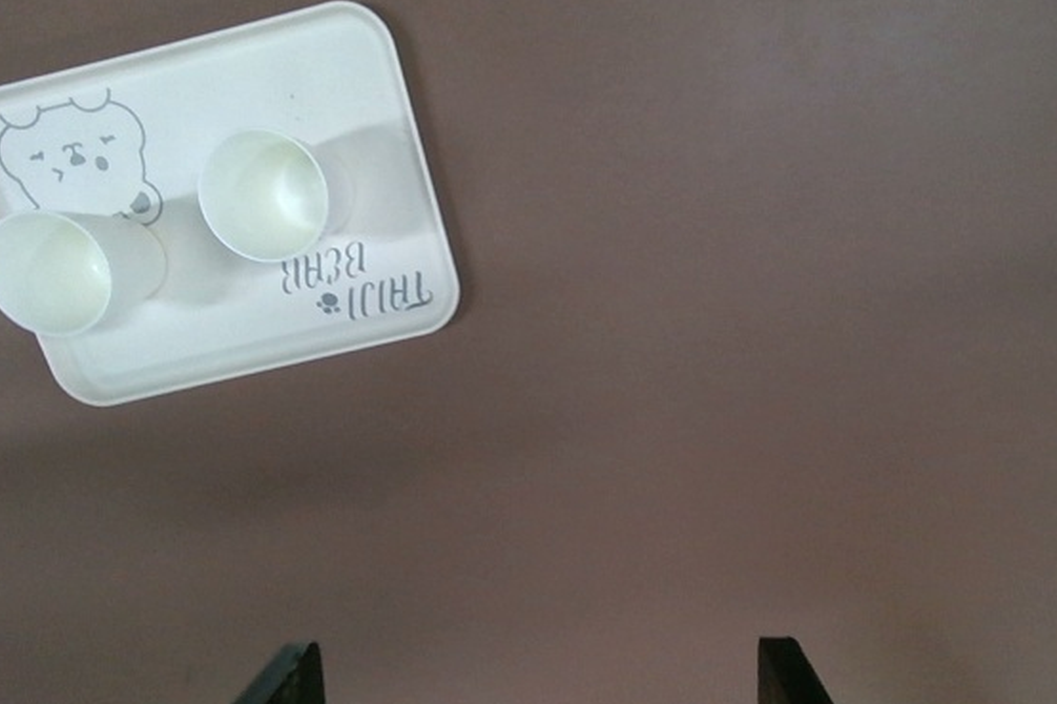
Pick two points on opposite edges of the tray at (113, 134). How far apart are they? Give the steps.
Real size ≈ 22.6 cm
Edges: (167, 45), (250, 373)
Size in pixels = √((250 − 167)² + (373 − 45)²) = 338 px
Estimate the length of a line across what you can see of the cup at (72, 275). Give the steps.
Real size ≈ 7.7 cm
Edges: (72, 216), (72, 334)
Size in pixels = 334 − 216 = 118 px
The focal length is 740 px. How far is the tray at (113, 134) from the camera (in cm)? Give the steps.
Depth = focal length × real size ÷ size in pixels = 740 × 22.6 ÷ 338 = 49.5 cm
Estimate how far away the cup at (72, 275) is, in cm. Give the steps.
Depth = focal length × real size ÷ size in pixels = 740 × 7.7 ÷ 118 = 48.3 cm
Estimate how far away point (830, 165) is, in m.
0.50
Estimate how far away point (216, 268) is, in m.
0.53
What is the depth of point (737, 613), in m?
0.59
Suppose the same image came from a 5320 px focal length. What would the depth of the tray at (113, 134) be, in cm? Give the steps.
Depth = focal length × real size ÷ size in pixels = 5320 × 22.6 ÷ 338 = 355.7 cm
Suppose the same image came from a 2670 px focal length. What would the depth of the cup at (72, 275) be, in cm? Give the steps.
Depth = focal length × real size ÷ size in pixels = 2670 × 7.7 ÷ 118 = 174.2 cm
